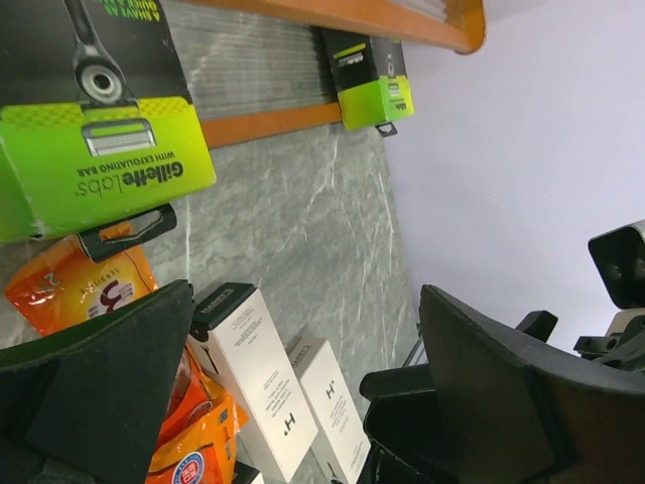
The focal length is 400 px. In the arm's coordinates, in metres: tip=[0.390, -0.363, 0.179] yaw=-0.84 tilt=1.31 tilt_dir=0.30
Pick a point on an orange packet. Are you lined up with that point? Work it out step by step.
Orange packet: pixel (61, 289)
Spot straight below the gripper: (107, 298)
Gap right in the picture ≈ -0.022 m
Gap up in the picture ≈ 0.004 m
Picture right, in the arm's axes = (cos(yaw), sin(yaw)) = (cos(-0.84), sin(-0.84)) = (0.667, -0.745)
Picture up, in the arm's axes = (-sin(yaw), cos(yaw)) = (0.745, 0.667)
Move = gap right · picture right + gap up · picture up = -0.022 · (0.667, -0.745) + 0.004 · (0.745, 0.667) = (-0.012, 0.019) m
Target = tip + move = (0.390, -0.363) + (-0.012, 0.019) = (0.378, -0.344) m
Distance to move = √((-0.012)² + 0.019²) = 0.022 m
Lined up (within 0.02 m)? 0.022 ≥ 0.02, so no
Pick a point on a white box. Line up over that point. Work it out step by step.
White box: pixel (234, 338)
Spot straight below the gripper: (107, 298)
Gap right in the picture ≈ 0.093 m
Gap up in the picture ≈ -0.025 m
Picture right, in the arm's axes = (cos(yaw), sin(yaw)) = (cos(-0.84), sin(-0.84)) = (0.667, -0.745)
Picture up, in the arm's axes = (-sin(yaw), cos(yaw)) = (0.745, 0.667)
Move = gap right · picture right + gap up · picture up = 0.093 · (0.667, -0.745) + (-0.025) · (0.745, 0.667) = (0.043, -0.086) m
Target = tip + move = (0.390, -0.363) + (0.043, -0.086) = (0.433, -0.449) m
Distance to move = √(0.043² + (-0.086)²) = 0.096 m
Lined up before the move (within 0.02 m)? 0.096 ≥ 0.02, so no
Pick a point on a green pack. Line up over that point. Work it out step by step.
Green pack: pixel (368, 65)
Spot straight below the gripper: (107, 298)
Gap right in the picture ≈ 0.224 m
Gap up in the picture ≈ 0.260 m
Picture right, in the arm's axes = (cos(yaw), sin(yaw)) = (cos(-0.84), sin(-0.84)) = (0.667, -0.745)
Picture up, in the arm's axes = (-sin(yaw), cos(yaw)) = (0.745, 0.667)
Move = gap right · picture right + gap up · picture up = 0.224 · (0.667, -0.745) + 0.260 · (0.745, 0.667) = (0.343, 0.007) m
Target = tip + move = (0.390, -0.363) + (0.343, 0.007) = (0.733, -0.356) m
Distance to move = √(0.343² + 0.007²) = 0.343 m
Lined up before the move (within 0.02 m)? 0.343 ≥ 0.02, so no
